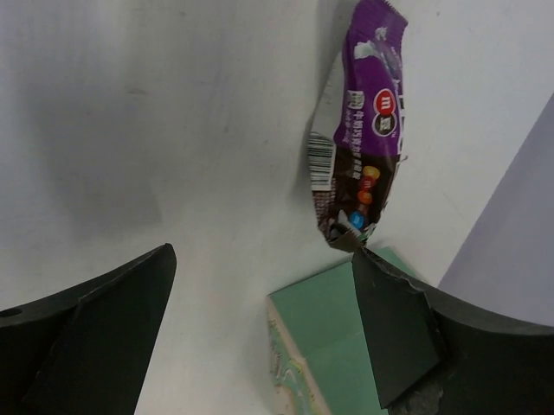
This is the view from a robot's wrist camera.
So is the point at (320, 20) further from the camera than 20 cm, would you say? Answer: no
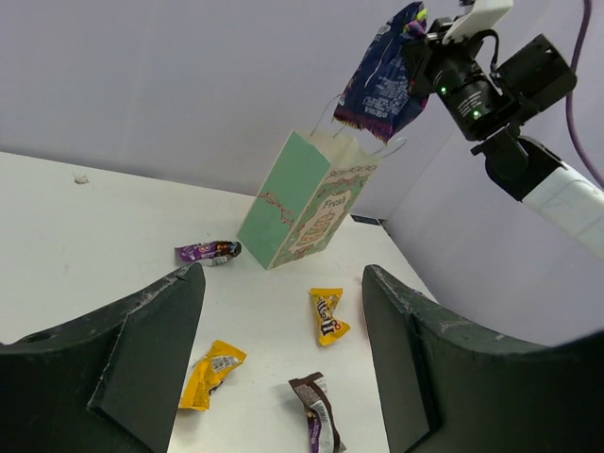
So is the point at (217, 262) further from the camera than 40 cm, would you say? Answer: yes
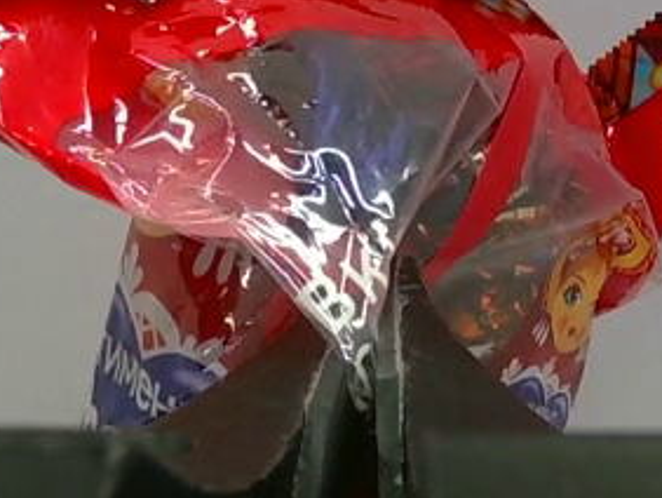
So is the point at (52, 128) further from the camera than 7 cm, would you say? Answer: yes
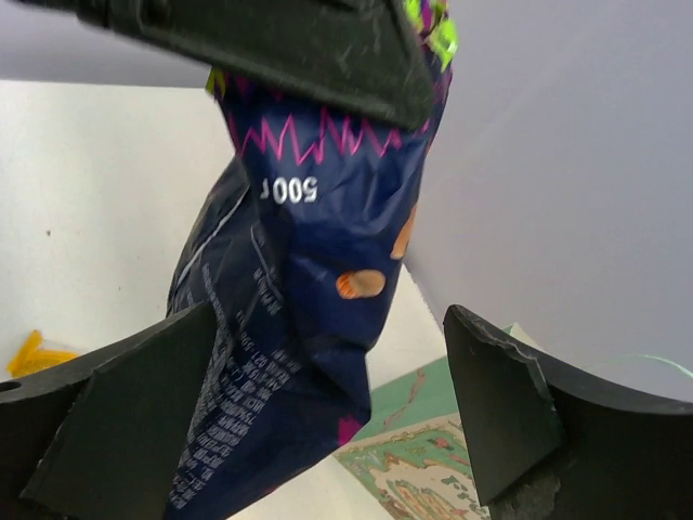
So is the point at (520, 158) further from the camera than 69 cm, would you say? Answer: no
